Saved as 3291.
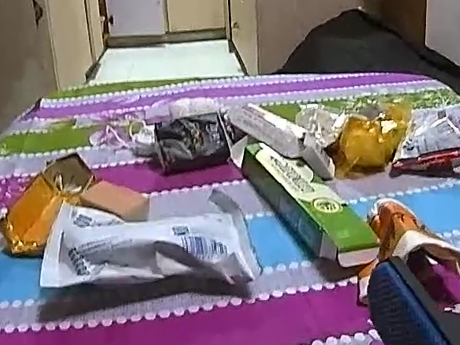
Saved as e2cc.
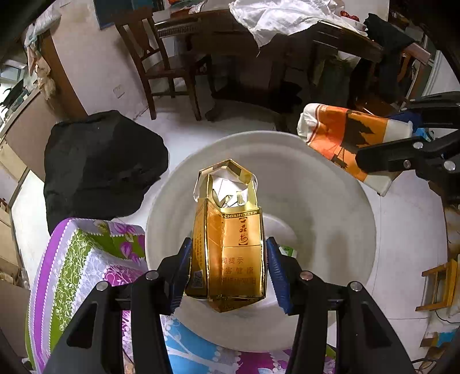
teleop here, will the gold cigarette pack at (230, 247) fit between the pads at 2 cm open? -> No
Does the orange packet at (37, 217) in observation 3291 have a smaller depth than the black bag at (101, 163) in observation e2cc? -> Yes
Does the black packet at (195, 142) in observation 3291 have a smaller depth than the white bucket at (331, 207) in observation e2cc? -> No
